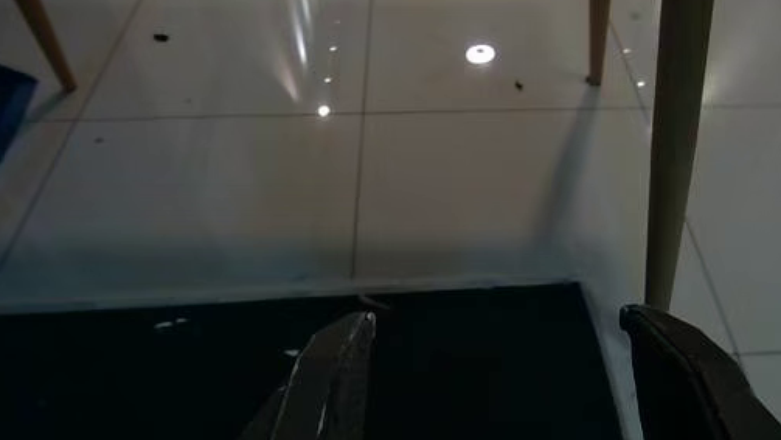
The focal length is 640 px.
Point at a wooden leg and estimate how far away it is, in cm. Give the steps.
Pixel: (683, 90)
Endpoints: (656, 88), (702, 93)
Apparent span = sqrt((702 - 656)^2 + (93 - 88)^2) = 46 px
Actual span ≈ 4.6 cm
Distance from the camera = focal length * actual span / apparent span = 640 * 4.6 / 46 = 64.0 cm
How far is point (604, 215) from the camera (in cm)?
110.0
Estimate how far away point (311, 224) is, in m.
1.087
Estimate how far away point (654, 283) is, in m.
0.821
